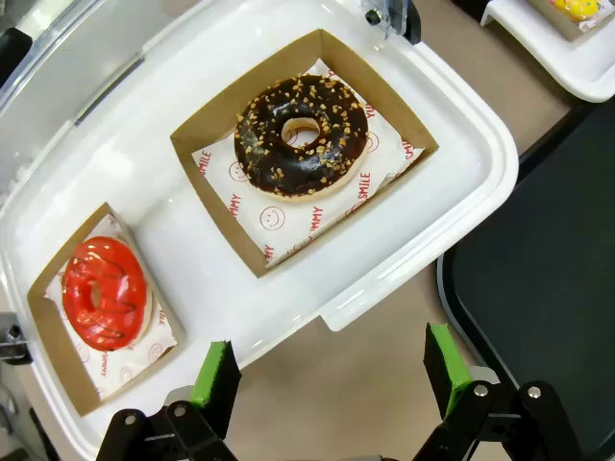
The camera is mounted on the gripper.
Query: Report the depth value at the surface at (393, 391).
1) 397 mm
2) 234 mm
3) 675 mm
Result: 2
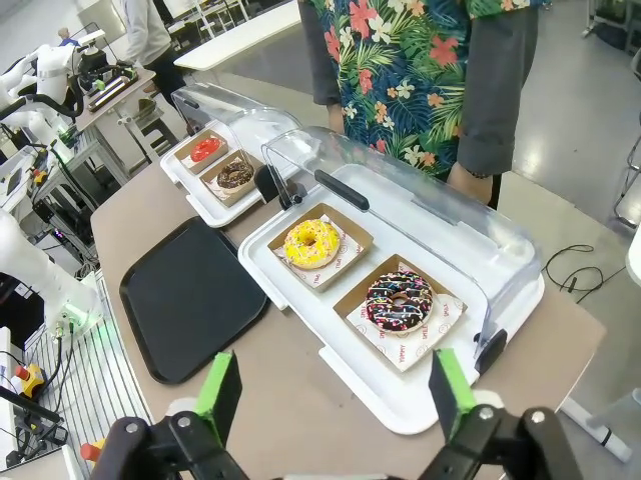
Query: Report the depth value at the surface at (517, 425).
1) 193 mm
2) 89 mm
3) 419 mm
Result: 2
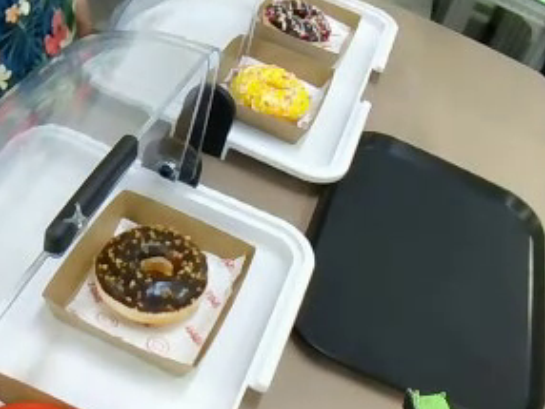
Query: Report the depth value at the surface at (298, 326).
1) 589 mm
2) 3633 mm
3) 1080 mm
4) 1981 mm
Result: 1
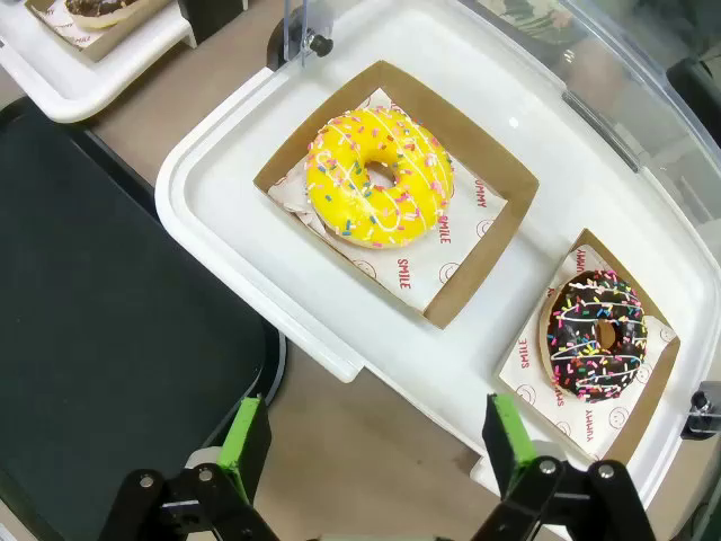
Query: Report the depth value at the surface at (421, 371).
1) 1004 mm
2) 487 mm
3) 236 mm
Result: 3
